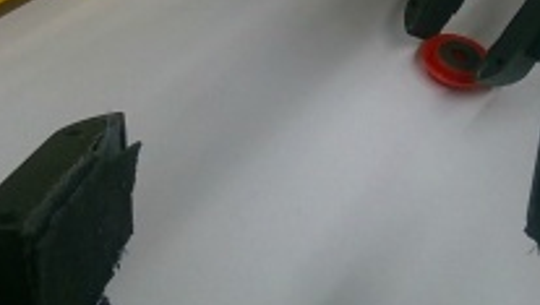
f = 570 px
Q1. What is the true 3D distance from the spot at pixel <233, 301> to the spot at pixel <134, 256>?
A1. about 1.3in

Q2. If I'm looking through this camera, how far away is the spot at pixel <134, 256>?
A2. about 7.0in

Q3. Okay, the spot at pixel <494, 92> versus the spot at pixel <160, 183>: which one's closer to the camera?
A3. the spot at pixel <160, 183>

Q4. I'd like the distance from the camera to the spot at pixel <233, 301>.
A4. about 6.7in

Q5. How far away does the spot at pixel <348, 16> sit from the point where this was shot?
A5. about 9.8in

